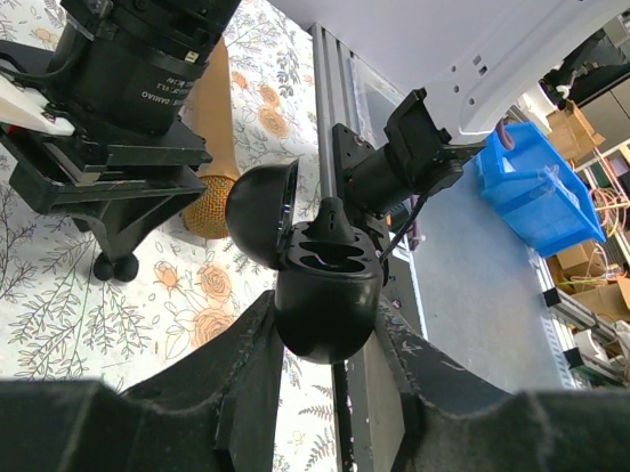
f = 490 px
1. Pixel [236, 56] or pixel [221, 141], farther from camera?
Pixel [236, 56]
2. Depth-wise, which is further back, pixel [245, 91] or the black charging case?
Pixel [245, 91]
